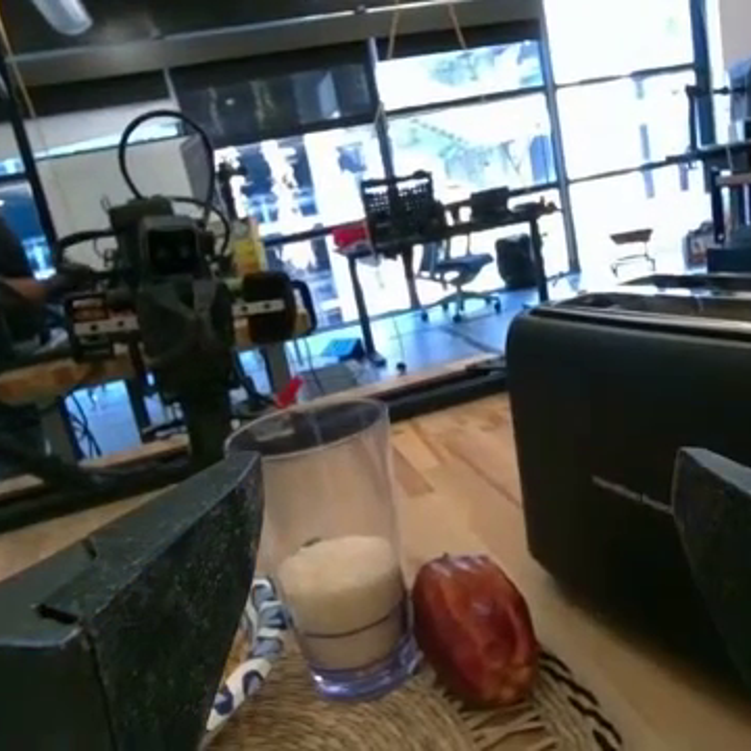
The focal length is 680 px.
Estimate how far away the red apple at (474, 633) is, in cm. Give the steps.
True size ≈ 7.5 cm
Opposite edges: (452, 556), (496, 706)
Size in the image = √((496 − 452)² + (706 − 556)²) = 156 px
Distance = focal length × true size ÷ size in the image = 680 × 7.5 ÷ 156 = 32.7 cm
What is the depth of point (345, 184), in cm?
426.6
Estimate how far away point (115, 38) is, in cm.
380.7
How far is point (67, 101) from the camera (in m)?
3.809
